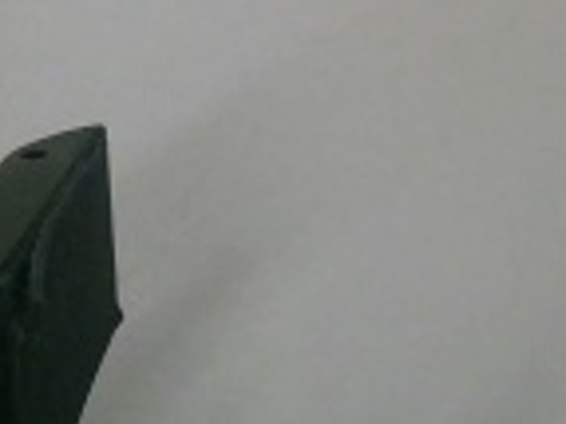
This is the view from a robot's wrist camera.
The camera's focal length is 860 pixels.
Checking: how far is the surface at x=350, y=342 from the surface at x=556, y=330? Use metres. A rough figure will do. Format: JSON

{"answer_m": 0.05}

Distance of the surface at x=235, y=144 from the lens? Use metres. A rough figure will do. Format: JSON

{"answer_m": 0.18}

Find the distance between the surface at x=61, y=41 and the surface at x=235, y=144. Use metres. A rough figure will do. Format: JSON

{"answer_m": 0.04}

